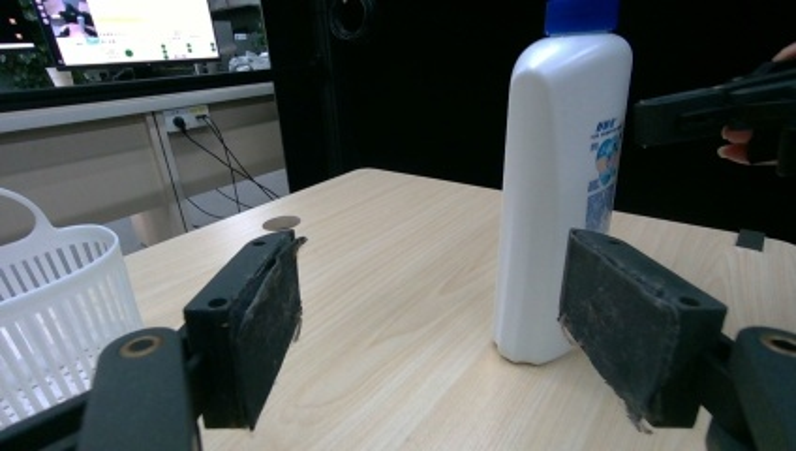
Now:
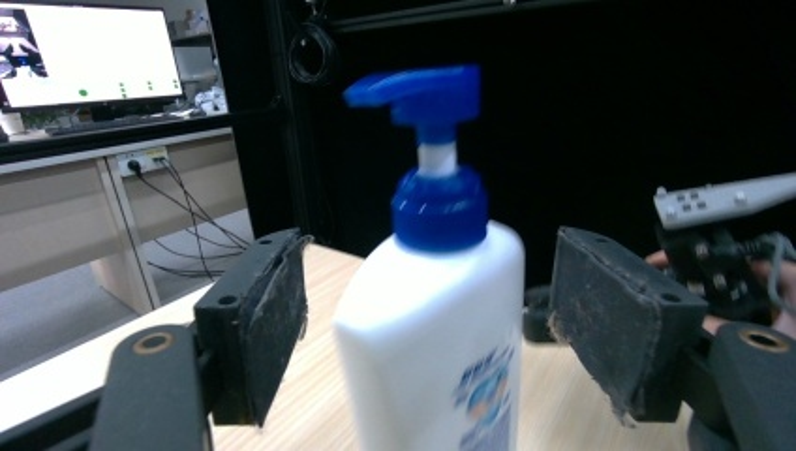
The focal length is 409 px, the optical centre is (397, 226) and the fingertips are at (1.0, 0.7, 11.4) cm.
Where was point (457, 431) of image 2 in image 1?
[589, 172]
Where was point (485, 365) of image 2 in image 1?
[609, 127]
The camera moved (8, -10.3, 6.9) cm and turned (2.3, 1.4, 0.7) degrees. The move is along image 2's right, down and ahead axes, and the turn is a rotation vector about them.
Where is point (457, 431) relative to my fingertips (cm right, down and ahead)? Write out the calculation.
Same point in image 1: (589, 172)
Lens distortion: small
Without the rotation = (589, 172) rotated by (-2.3, -1.4, -0.7) degrees = (576, 187)
Parallax in y = 187 - 431 = -244 px
Pixels from centre = 187 - 226 = -39 px
Depth = (focal length * move down - pixels from centre * move ahead) / parallax = (409 * (-10.3) - (-39) * 6.9) / (-244) = (-4212.7 - (-269.1)) / (-244) = -3943.6 / (-244) = 16.2 cm
Right of the camera = (x - centre x) * depth / focal length = (457 - 397) * 16.2 / 409 = 2.4 cm
Down from the camera = (y - centre y) * depth / focal length = (431 - 226) * 16.2 / 409 = 8.1 cm
From the fingertips = (right, down, depth) - fingertips = (2.4, 8.1, 16.2) - (1.0, 0.7, 11.4) = (1.4, 7.4, 4.8) cm
Between the fingers? no
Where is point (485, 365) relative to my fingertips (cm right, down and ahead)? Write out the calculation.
Same point in image 1: (609, 127)
Lens distortion: small
Without the rotation = (609, 127) rotated by (-2.3, -1.4, -0.7) degrees = (594, 143)
Parallax in y = 143 - 365 = -222 px
Pixels from centre = 143 - 226 = -83 px
Depth = (focal length * move down - pixels from centre * move ahead) / parallax = (409 * (-10.3) - (-83) * 6.9) / (-222) = (-4212.7 - (-572.7)) / (-222) = -3640 / (-222) = 16.4 cm
Right of the camera = (x - centre x) * depth / focal length = (485 - 397) * 16.4 / 409 = 3.5 cm
Down from the camera = (y - centre y) * depth / focal length = (365 - 226) * 16.4 / 409 = 5.6 cm
From the fingertips = (right, down, depth) - fingertips = (3.5, 5.6, 16.4) - (1.0, 0.7, 11.4) = (2.5, 4.9, 5.0) cm
Between the fingers? no
